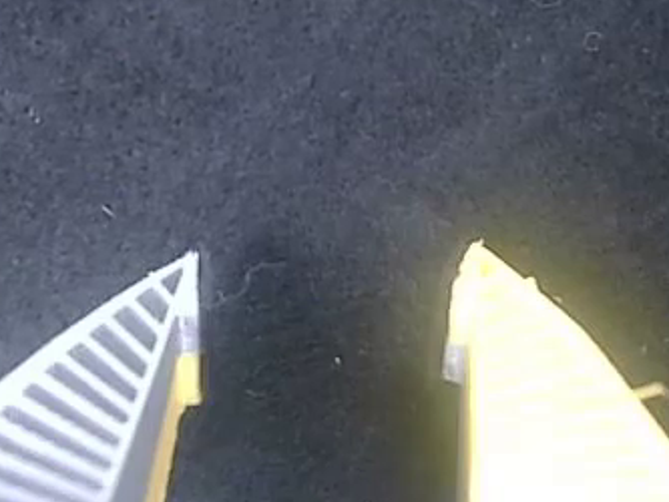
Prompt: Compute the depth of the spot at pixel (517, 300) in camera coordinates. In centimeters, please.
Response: Estimated at 11.6cm.

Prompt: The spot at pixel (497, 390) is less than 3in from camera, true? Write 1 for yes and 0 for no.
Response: 0

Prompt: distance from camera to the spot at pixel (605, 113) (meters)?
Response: Around 0.138m.

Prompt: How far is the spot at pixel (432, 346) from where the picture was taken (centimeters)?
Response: Around 13.9cm.

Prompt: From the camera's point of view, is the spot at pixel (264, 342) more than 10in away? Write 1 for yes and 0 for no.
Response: 0

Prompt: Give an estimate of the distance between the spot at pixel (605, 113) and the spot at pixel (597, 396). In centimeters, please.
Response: It's about 5.4cm.

